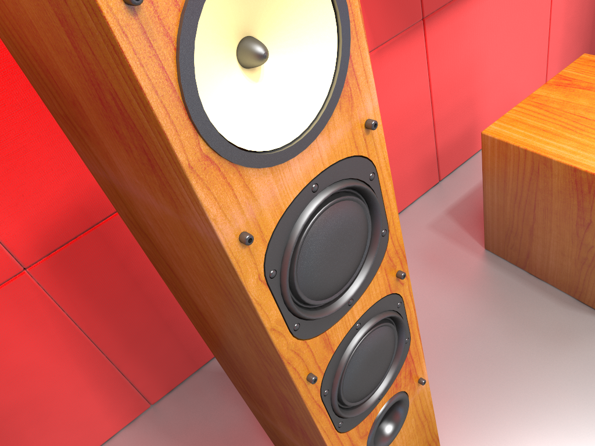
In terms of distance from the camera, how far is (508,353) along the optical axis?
3.58 feet

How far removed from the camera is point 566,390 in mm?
1006

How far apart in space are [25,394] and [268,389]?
0.63 m

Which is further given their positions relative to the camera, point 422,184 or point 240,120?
point 422,184

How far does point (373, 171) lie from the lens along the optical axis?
509mm

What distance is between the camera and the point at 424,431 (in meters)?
0.87

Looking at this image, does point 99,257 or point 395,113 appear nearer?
point 99,257

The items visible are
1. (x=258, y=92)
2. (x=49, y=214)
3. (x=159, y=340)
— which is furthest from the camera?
(x=159, y=340)

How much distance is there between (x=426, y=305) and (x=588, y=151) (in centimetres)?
49

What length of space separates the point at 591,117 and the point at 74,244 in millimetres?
1018

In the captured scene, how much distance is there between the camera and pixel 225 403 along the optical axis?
1.18m

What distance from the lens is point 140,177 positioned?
1.40 feet

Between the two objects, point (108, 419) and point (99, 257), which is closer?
point (99, 257)

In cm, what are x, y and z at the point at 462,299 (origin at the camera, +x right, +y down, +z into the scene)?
(39, 18, 122)

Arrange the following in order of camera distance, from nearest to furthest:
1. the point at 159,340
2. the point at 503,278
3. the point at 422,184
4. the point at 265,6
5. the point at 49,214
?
the point at 265,6
the point at 49,214
the point at 159,340
the point at 503,278
the point at 422,184

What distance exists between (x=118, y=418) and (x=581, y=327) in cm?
104

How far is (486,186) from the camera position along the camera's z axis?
3.81 ft

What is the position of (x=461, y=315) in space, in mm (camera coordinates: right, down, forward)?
(377, 214, 1188)

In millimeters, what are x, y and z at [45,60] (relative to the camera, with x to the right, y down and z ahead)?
(-195, -125, 397)

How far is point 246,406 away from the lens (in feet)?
3.82

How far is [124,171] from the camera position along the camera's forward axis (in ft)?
1.48

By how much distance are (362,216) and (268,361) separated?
18 centimetres

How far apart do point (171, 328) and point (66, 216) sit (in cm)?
38
